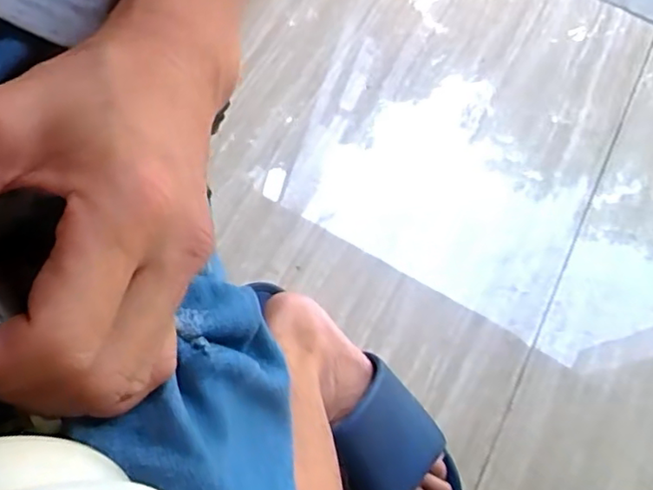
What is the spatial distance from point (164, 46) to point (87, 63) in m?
0.030

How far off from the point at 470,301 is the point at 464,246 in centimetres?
6.0

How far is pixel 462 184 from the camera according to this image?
2.425ft

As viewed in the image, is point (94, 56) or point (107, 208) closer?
point (107, 208)

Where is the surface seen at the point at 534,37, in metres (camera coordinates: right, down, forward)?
(0.245, -0.256, 0.844)

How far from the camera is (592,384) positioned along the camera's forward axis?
0.657 meters

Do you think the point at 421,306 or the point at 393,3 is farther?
the point at 393,3

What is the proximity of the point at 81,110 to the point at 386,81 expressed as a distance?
0.645 metres

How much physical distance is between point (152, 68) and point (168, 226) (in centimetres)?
6.3

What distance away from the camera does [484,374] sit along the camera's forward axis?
25.27 inches

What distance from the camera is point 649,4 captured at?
0.932 m

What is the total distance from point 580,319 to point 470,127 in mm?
243

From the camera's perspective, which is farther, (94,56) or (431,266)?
(431,266)

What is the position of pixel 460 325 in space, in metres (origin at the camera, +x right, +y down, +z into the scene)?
(0.125, 0.081, 0.658)

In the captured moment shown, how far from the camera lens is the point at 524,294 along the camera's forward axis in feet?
2.247

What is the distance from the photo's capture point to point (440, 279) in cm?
67.5

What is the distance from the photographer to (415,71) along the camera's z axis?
2.598 ft

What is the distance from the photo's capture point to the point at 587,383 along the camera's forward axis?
65.6 cm

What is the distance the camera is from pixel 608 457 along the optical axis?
63.2cm

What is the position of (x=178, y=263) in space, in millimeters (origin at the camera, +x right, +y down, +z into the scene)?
(-44, 5, 175)

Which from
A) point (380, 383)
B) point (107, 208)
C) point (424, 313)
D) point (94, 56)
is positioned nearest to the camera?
point (107, 208)

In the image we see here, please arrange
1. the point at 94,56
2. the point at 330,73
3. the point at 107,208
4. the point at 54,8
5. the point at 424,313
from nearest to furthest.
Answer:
1. the point at 107,208
2. the point at 94,56
3. the point at 54,8
4. the point at 424,313
5. the point at 330,73

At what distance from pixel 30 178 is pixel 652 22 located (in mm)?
885
